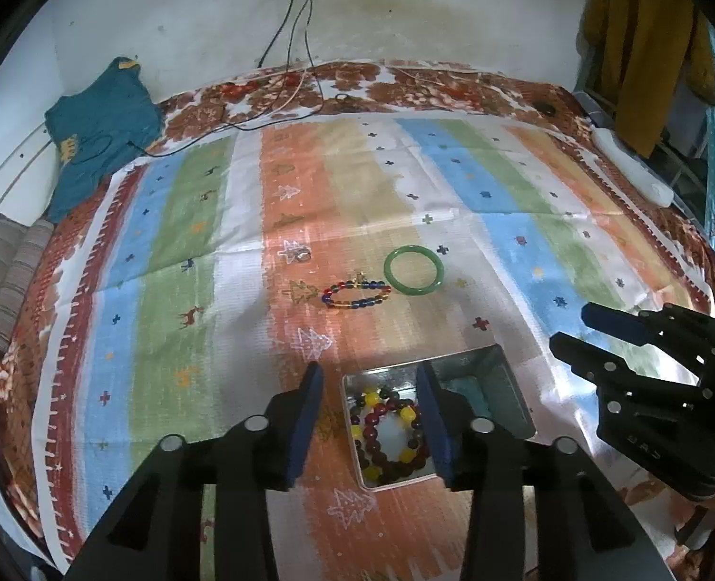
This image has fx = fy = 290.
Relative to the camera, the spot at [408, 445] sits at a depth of 23.3 cm.
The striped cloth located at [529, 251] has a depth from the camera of 38.5 cm.
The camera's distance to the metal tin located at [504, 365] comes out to 21.9 cm.
